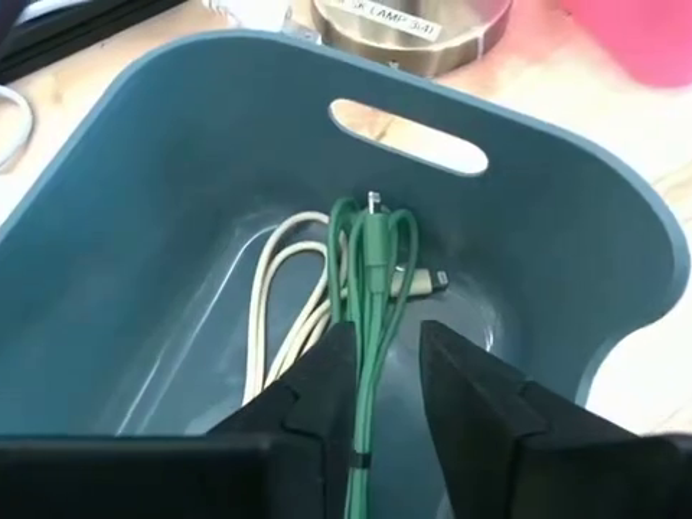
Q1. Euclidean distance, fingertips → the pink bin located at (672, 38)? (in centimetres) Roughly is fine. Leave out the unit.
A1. 18

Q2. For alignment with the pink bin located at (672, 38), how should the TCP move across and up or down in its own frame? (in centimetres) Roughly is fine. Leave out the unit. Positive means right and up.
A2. 12, 8

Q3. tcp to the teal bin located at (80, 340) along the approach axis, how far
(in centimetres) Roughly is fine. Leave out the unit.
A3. 3

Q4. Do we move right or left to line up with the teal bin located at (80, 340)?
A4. left

